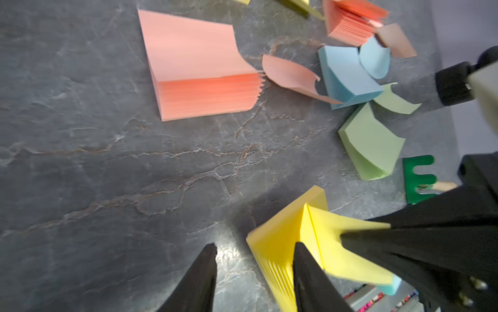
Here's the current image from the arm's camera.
How much should the claw move across and up or down to aim at the curled top page at 286,73 (cm)? Roughly is fine.
Answer:
right by 4, up by 8
Which way to the green page at 372,145 from the tool tip, left or right?
Answer:
right
Does the TCP fall short of the green page at 372,145 after 7 centimetres along its heading?
Answer:
Yes.
Give the along-axis distance from the fingertip plane to the curled top page at 286,73. In cm, please. Roughly is fine. Digits only.
Answer:
15
